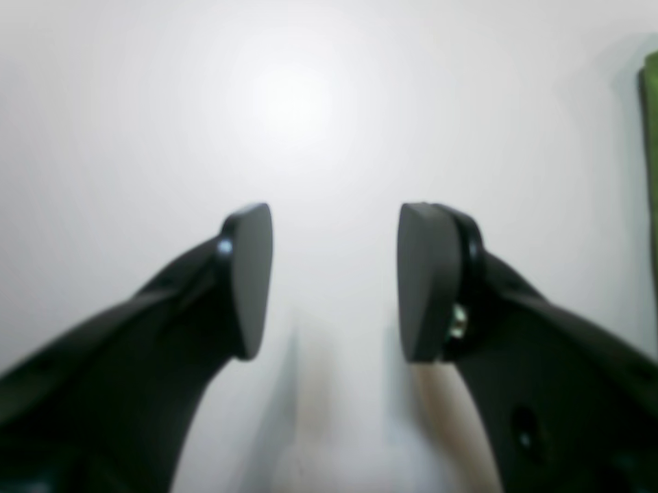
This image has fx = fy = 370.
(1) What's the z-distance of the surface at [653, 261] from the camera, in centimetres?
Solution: The depth is 17.8 cm.
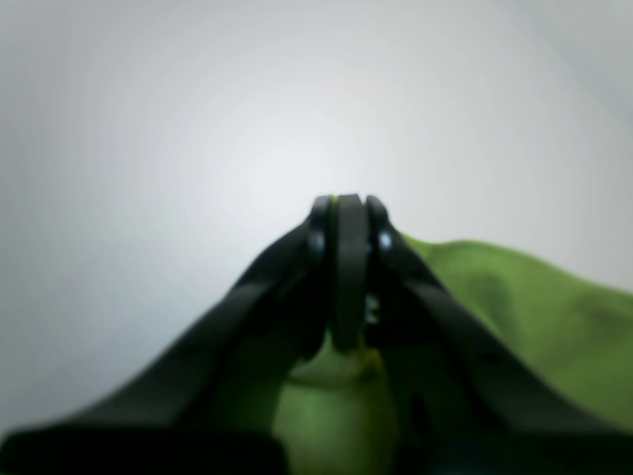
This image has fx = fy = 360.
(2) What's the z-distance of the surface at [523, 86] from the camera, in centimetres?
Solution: The depth is 15.0 cm.
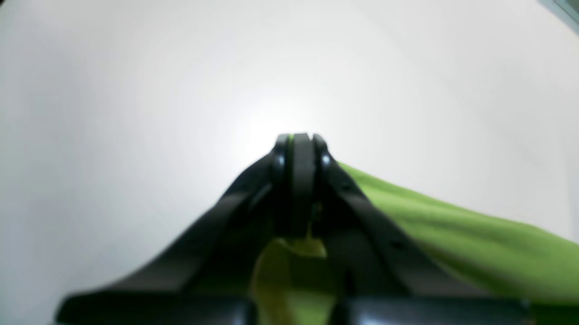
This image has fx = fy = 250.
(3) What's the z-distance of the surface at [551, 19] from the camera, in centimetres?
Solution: The depth is 34.7 cm.
